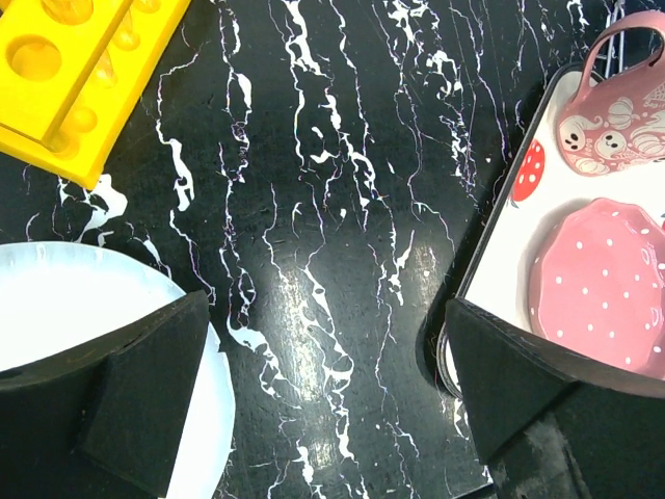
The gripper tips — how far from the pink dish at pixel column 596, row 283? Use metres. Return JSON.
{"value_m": 0.359}

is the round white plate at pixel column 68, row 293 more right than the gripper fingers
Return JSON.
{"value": false}

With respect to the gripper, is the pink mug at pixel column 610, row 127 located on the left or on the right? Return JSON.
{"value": "right"}

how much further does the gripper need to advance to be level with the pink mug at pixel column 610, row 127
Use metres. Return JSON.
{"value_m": 0.227}

